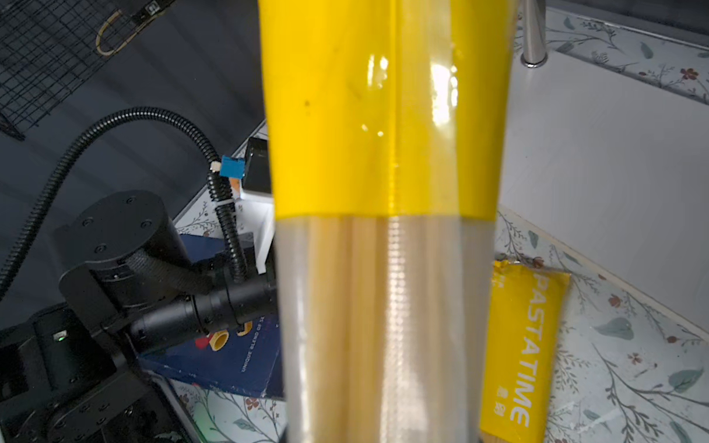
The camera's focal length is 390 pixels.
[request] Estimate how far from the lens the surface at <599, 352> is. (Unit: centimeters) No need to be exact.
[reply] Roughly 38 centimeters
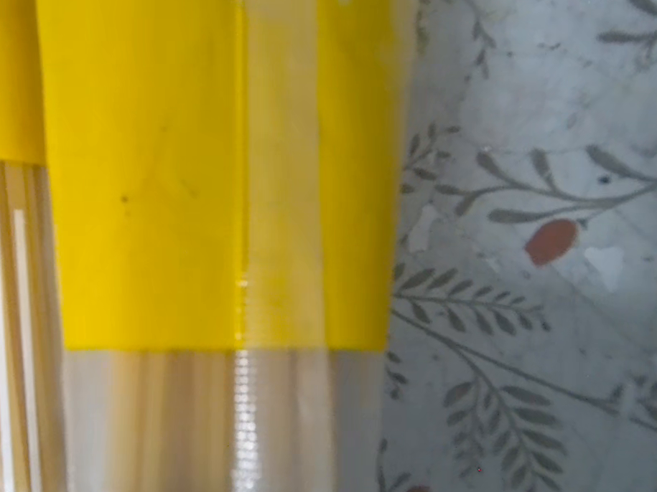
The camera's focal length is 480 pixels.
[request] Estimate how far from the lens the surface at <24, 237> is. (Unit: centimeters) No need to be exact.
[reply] Roughly 10 centimeters
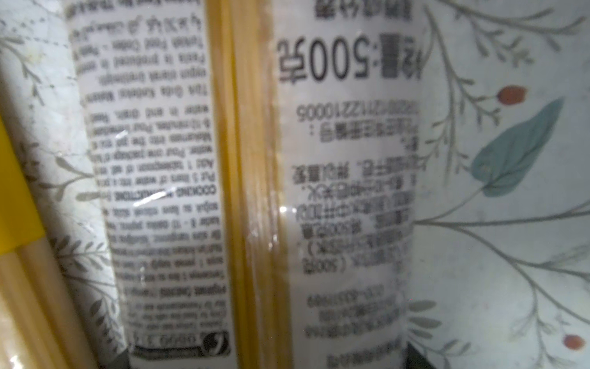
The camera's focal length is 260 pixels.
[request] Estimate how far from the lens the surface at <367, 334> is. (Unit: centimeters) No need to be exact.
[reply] Roughly 6 centimeters
